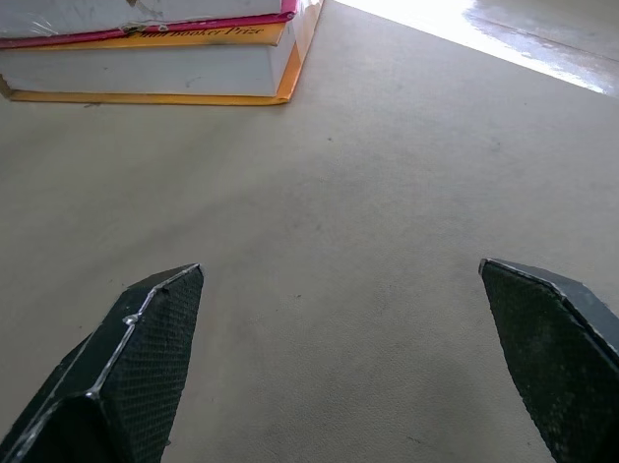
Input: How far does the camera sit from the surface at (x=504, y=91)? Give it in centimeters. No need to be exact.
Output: Approximately 21 cm.
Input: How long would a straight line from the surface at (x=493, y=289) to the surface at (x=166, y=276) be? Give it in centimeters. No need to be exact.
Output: Approximately 8 cm.
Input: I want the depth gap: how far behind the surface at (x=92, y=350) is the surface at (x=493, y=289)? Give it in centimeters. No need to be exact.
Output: Approximately 3 cm.
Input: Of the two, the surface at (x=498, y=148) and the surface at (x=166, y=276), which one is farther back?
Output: The surface at (x=498, y=148).
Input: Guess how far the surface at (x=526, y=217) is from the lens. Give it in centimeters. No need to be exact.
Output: Approximately 15 cm.
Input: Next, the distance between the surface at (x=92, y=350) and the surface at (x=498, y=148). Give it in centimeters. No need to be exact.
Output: Approximately 18 cm.
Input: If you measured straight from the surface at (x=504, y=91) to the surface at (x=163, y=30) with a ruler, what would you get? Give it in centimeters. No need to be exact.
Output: Approximately 19 cm.
